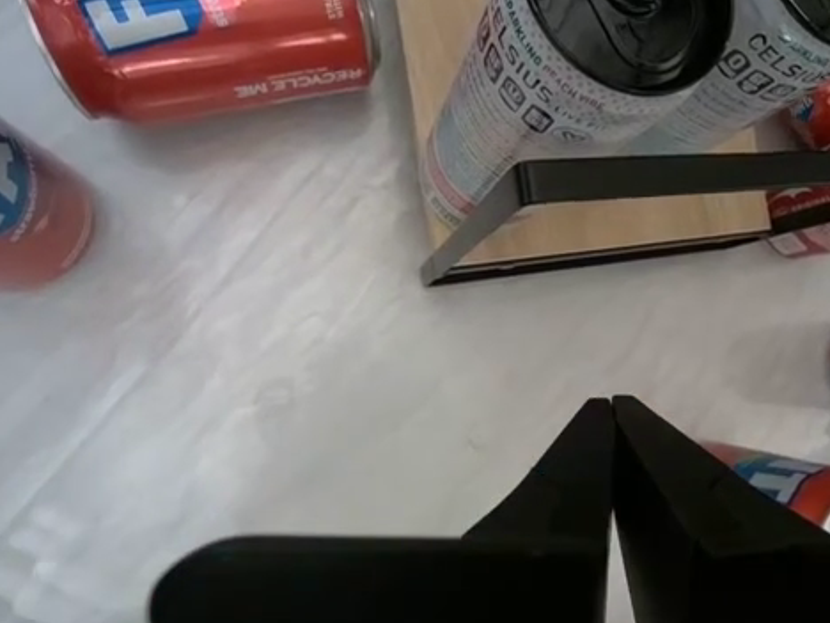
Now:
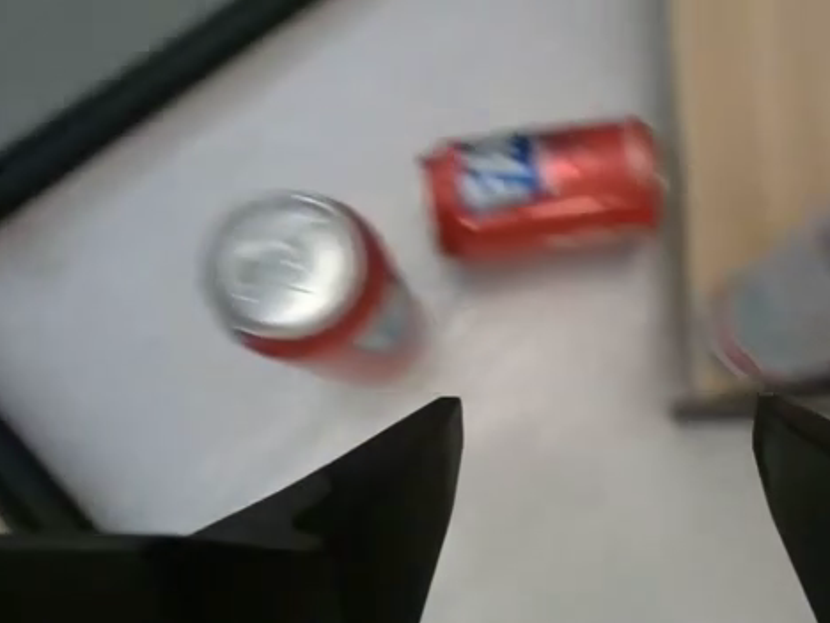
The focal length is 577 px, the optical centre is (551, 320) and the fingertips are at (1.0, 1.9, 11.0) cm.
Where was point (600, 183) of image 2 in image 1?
[283, 10]
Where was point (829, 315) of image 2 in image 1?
[498, 122]
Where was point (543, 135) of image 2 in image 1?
out of view
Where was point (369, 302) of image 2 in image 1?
out of view
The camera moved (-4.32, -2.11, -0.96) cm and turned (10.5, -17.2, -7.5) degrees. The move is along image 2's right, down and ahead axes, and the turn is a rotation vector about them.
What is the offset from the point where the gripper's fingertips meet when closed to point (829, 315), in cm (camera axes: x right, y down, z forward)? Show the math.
Match in image 1: (498, 122)
Lens distortion: small
With the camera's turn undone = (498, 122) rotated by (-10.5, 17.2, 7.5) degrees = (691, 238)
Shift in x = 691 - 829 = -138 px
Pixels from centre = 691 - 551 = 140 px
Depth = (focal length · move right - pixels from centre · move ahead) / shift = (577 · (-4.32) - 140 · (-0.96)) / (-138) = (-2492.64 - (-134.4)) / (-138) = -2358.24 / (-138) = 17.1 cm
Right of the camera = (x - centre x) · depth / focal length = (829 - 551) · 17.1 / 577 = 8.2 cm
Down from the camera = (y - centre y) · depth / focal length = (315 - 320) · 17.1 / 577 = -0.1 cm
From the fingertips = (right, down, depth) - fingertips = (8.2, -0.1, 17.1) - (1.0, 1.9, 11.0) = (7.2, -2.0, 6.1) cm
Between the fingers? no
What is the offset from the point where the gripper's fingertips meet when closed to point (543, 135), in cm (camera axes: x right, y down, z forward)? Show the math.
Match in image 1: out of view, so can't triangulate
Depth ≈ 28.7 cm
Right of the camera = (x - centre x) · depth / focal length = (543 - 551) · 28.7 / 577 = -0.4 cm
Down from the camera = (y - centre y) · depth / focal length = (135 - 320) · 28.7 / 577 = -9.2 cm
From the fingertips = (right, down, depth) - fingertips = (-0.4, -9.2, 28.7) - (1.0, 1.9, 11.0) = (-1.4, -11.1, 17.7) cm
Between the fingers? no
